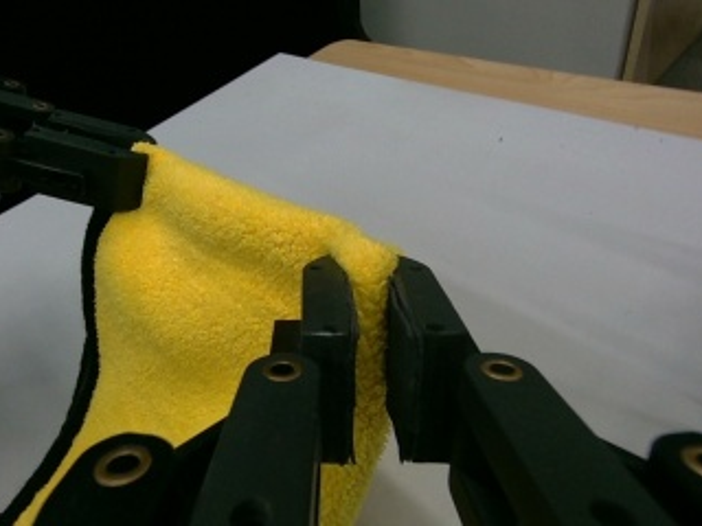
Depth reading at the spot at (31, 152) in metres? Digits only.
0.156
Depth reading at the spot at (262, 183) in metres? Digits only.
0.388
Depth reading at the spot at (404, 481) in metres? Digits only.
0.204
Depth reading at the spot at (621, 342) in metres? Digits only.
0.232
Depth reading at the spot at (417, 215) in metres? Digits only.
0.323
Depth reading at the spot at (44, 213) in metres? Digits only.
0.423
